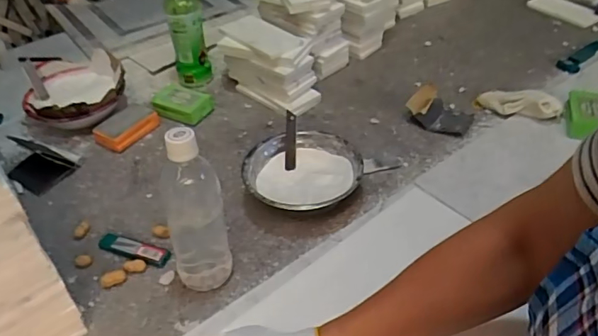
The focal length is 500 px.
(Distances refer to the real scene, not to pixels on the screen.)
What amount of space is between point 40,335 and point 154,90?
564 mm

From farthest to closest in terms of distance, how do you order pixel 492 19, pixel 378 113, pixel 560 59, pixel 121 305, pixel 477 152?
pixel 492 19 > pixel 560 59 > pixel 378 113 > pixel 477 152 > pixel 121 305

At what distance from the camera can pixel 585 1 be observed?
1.28 m

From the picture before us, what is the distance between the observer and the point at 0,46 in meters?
1.07

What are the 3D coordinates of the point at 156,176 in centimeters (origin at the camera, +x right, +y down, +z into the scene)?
(-22.4, 1.4, 77.7)

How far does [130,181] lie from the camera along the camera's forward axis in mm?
769

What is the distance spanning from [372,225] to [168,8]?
0.57 metres

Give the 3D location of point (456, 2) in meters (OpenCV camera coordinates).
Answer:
(0.410, -0.430, 1.289)

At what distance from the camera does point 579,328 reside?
0.26 metres

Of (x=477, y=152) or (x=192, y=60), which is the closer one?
(x=477, y=152)

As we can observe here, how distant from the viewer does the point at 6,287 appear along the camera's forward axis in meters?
0.47

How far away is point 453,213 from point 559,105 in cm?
30.2

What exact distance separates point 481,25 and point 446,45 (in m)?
0.14

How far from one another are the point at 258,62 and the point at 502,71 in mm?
500

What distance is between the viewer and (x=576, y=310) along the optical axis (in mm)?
268

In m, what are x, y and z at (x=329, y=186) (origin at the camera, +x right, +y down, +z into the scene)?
(0.043, 0.025, 0.692)

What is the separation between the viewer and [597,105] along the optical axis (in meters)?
0.81

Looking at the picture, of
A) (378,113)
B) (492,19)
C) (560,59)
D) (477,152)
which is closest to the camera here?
(477,152)

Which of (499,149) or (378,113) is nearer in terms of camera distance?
(499,149)

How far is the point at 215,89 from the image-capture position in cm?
96.3

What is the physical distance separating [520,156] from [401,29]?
1.757 ft

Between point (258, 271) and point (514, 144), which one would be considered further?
point (514, 144)

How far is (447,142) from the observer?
0.81m
